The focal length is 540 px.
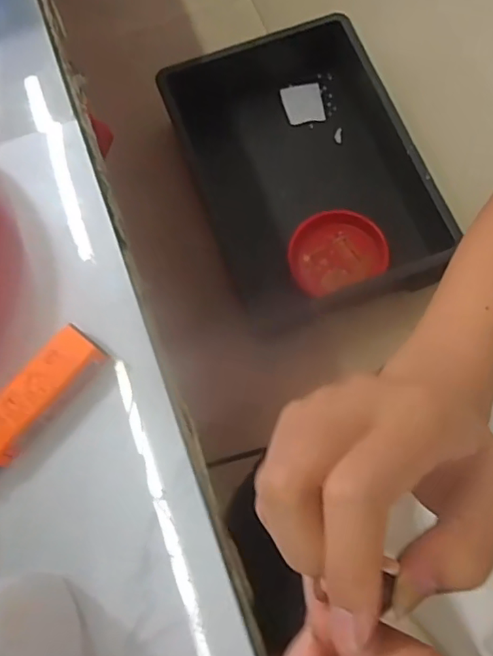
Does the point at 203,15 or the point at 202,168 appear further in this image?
the point at 203,15

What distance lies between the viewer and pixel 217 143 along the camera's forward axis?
1304 mm

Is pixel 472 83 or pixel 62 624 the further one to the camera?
pixel 472 83

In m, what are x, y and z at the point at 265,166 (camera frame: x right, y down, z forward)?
(0.051, -0.382, 1.338)

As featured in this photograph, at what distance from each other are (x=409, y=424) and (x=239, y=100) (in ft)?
4.152

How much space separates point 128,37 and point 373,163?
677mm

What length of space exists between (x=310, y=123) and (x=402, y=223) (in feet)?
1.039

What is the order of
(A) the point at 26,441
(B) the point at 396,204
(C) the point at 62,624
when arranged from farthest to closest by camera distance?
(B) the point at 396,204, (A) the point at 26,441, (C) the point at 62,624

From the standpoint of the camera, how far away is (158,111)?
1.421 meters

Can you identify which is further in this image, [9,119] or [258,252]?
[258,252]

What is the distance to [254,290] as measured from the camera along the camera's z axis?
1356mm

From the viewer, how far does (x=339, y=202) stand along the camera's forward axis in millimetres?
1332

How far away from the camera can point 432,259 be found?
3.345ft

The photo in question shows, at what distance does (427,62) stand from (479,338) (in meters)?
1.500

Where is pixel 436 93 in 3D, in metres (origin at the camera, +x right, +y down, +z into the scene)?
(0.521, -0.636, 1.497)

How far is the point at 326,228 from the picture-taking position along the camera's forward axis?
3.787 ft

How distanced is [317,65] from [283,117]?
0.134 m

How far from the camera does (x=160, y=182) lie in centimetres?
128.5

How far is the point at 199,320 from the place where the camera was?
1299 mm

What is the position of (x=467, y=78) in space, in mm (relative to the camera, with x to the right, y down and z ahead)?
(603, -673, 1485)

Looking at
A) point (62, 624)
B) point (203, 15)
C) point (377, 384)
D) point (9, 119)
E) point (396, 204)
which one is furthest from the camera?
point (203, 15)

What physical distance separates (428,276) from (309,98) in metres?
0.573

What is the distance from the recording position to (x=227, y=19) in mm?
1469
